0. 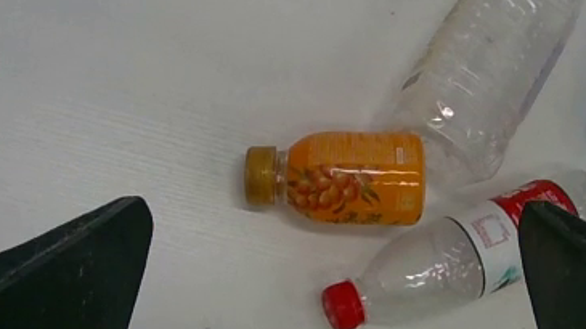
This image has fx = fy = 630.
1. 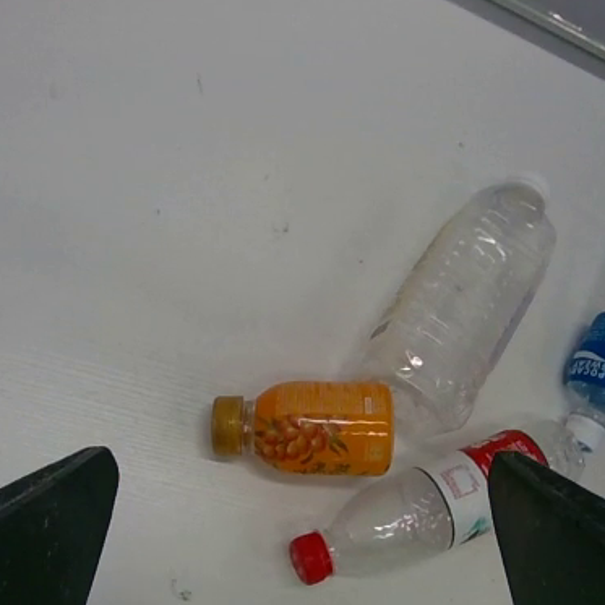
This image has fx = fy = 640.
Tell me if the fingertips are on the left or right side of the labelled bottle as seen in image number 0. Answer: Left.
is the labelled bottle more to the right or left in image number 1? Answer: Right.
